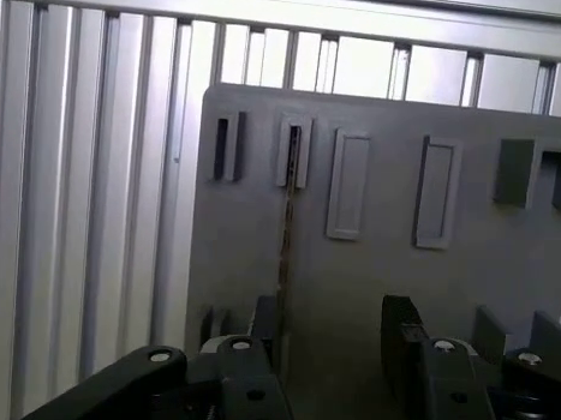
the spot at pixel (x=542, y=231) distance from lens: 0.252 m
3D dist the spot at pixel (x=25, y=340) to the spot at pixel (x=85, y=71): 0.160 m
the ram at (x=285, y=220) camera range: 0.257 m
